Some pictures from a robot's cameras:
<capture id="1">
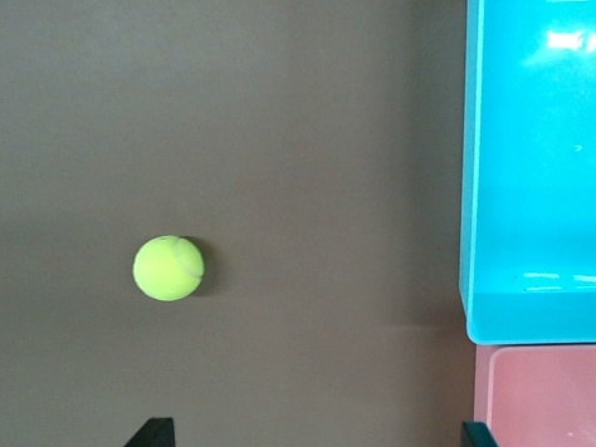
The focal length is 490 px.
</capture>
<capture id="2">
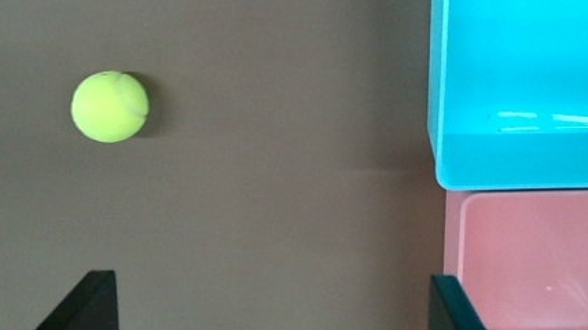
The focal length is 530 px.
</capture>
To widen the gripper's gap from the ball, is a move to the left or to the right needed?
right
